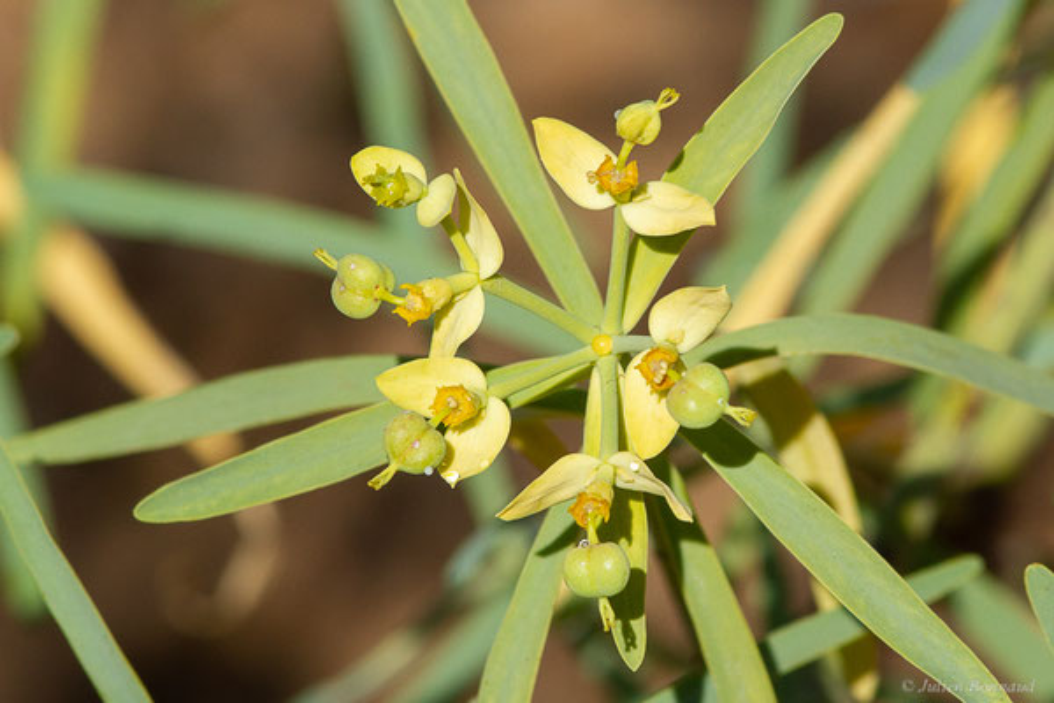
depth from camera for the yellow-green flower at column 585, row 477 Estimated at 11.0 cm.
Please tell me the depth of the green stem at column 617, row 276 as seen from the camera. About 11.6 cm.
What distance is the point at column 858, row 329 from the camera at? 11.9 cm.
